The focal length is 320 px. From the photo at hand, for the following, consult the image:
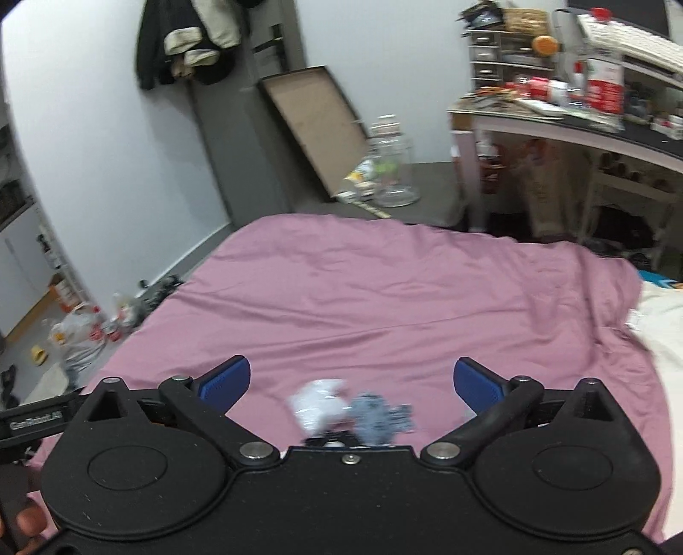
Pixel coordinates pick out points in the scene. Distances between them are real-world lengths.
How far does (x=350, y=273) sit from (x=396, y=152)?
1.187ft

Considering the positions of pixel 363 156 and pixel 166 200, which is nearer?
pixel 363 156

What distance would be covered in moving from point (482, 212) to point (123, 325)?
146.0 cm

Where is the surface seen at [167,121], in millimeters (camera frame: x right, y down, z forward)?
(-921, -805, 1260)

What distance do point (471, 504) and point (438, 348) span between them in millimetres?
356

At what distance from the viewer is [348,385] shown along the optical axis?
365 mm

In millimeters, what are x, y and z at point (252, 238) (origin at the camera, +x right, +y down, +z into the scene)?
(-225, -101, 705)

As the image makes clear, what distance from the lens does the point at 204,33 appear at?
85.7 cm

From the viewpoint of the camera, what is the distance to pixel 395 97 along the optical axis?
937 millimetres

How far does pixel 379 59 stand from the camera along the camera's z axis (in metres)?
0.868

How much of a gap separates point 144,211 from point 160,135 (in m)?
0.394

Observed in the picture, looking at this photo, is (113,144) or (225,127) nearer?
(113,144)

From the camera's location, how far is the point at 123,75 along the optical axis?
951 millimetres

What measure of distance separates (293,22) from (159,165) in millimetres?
935

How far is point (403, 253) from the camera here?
55.1 centimetres

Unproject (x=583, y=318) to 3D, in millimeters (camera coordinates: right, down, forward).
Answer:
(335, 52, 368)

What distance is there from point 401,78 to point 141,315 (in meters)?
1.412

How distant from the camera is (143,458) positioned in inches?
1.80

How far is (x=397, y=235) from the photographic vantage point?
0.598 metres

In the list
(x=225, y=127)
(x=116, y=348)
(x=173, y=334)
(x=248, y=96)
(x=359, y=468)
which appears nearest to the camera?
(x=359, y=468)

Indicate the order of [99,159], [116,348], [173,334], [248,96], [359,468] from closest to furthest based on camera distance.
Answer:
[359,468], [173,334], [248,96], [99,159], [116,348]

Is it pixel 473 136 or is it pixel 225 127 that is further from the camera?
pixel 225 127

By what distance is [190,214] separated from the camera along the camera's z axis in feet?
5.055
